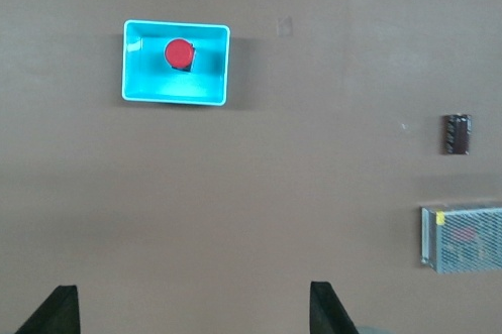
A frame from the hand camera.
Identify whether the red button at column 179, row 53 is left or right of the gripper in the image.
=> Left.
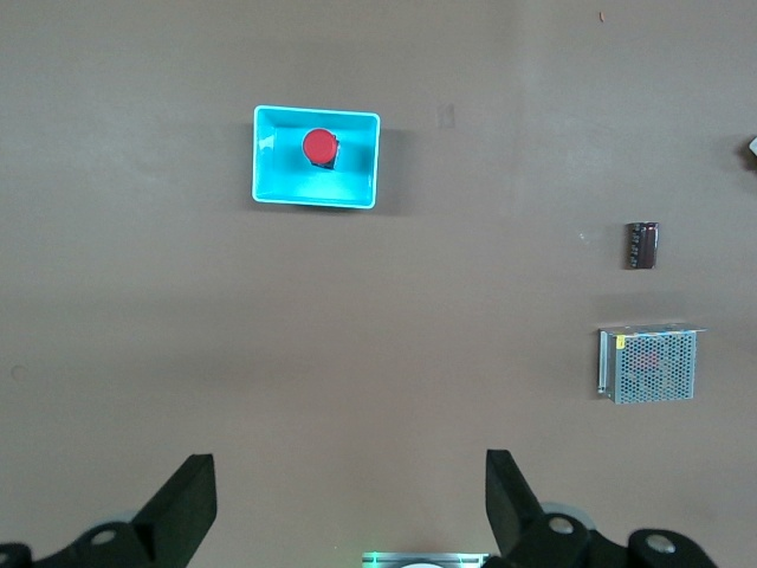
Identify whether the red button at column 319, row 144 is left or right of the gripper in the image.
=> Left.
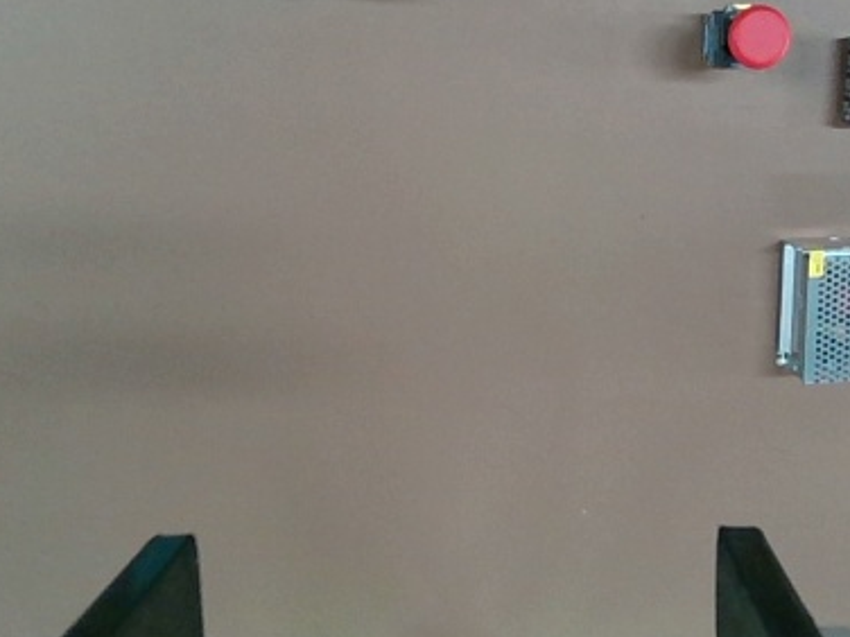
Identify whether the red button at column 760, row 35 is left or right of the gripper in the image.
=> Right.
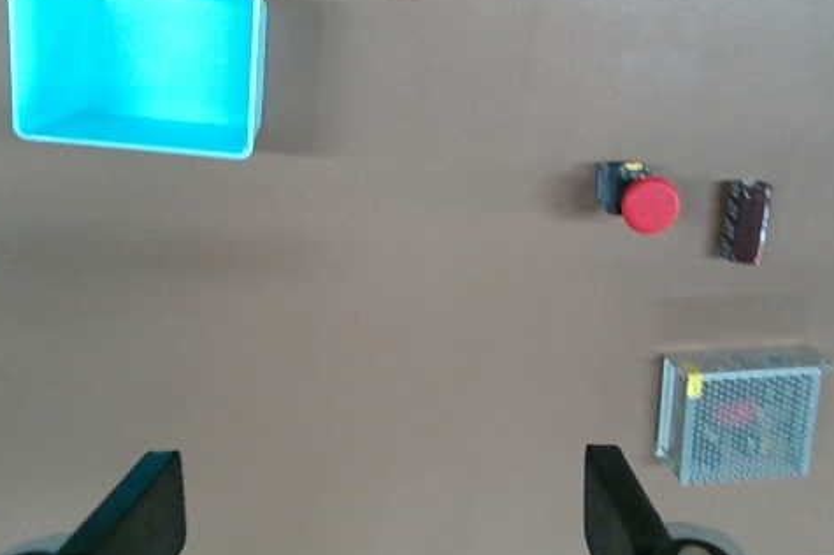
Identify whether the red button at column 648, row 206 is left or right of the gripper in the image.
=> Right.
